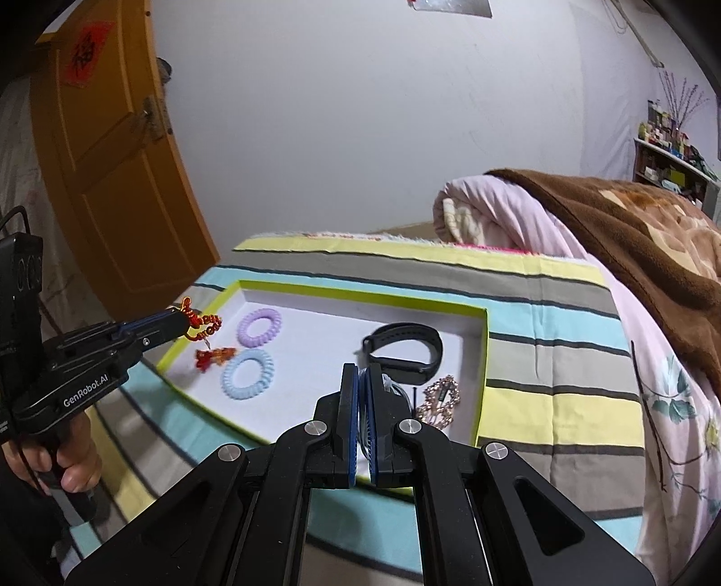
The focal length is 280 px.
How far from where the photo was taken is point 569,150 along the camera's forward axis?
1063 mm

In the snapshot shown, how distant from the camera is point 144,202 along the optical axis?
32.07 inches

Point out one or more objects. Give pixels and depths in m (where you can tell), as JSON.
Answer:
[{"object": "ornament", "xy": [204, 327], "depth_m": 0.205}, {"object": "black wristband", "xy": [402, 354]}, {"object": "rose-gold chain bracelet", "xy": [440, 401]}, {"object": "pale blue spiral hair tie", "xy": [246, 374]}, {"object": "pink quilt", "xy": [491, 211], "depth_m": 0.496}, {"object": "lilac spiral hair tie", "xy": [258, 327]}]

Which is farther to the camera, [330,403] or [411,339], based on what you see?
[411,339]

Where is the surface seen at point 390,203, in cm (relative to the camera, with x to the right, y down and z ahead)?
(15.2, -47.8, 127.1)

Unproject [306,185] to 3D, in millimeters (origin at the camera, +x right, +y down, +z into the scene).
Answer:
(-240, -541, 1189)

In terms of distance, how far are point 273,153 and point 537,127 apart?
4.399 ft

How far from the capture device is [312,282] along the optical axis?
34.3cm

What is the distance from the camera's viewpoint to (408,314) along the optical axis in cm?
25.0

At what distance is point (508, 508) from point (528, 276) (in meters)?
0.30

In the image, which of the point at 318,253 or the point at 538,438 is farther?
the point at 318,253

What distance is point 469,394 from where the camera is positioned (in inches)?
7.55

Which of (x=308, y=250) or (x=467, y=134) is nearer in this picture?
(x=308, y=250)

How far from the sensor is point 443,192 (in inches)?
25.49

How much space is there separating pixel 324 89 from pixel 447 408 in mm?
1225

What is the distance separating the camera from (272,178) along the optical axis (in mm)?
1154

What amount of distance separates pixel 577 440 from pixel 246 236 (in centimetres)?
147.4

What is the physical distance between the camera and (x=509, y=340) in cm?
22.5
